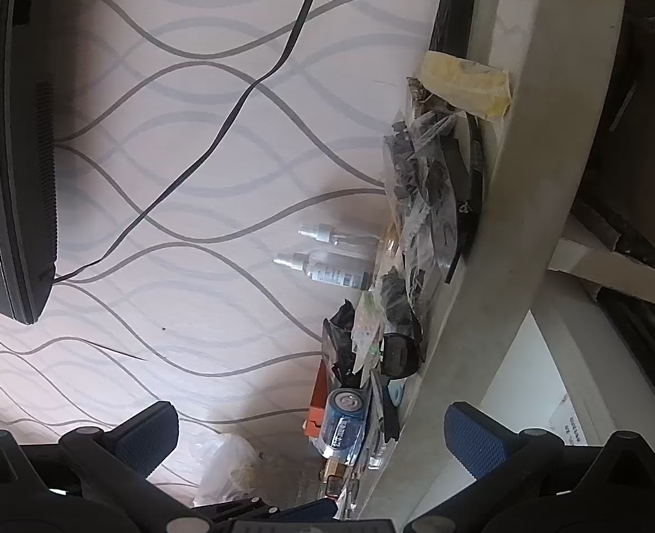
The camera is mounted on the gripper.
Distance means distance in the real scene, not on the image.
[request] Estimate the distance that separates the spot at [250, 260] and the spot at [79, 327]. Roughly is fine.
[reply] 41cm
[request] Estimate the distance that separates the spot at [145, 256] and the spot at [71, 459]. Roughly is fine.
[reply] 59cm
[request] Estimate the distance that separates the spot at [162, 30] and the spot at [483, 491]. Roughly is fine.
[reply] 58cm
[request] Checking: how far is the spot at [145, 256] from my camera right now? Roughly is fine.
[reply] 61cm
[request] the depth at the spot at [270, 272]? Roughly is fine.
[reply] 59cm
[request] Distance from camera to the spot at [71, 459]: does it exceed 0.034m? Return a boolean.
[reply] true
